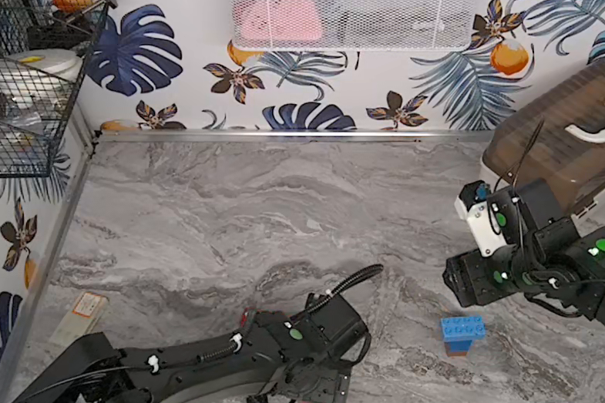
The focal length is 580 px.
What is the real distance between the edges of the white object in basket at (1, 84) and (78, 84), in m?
0.110
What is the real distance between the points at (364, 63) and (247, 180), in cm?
33.2
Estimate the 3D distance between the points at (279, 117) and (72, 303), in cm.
56.2
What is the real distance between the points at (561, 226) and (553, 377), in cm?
41.0
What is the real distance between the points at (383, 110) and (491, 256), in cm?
60.1
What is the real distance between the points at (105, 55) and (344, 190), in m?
0.538
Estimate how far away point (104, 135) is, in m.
1.284
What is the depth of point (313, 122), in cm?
126.8
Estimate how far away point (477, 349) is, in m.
0.937
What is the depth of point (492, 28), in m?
1.079
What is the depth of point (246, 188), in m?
1.148
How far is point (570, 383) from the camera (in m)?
0.905
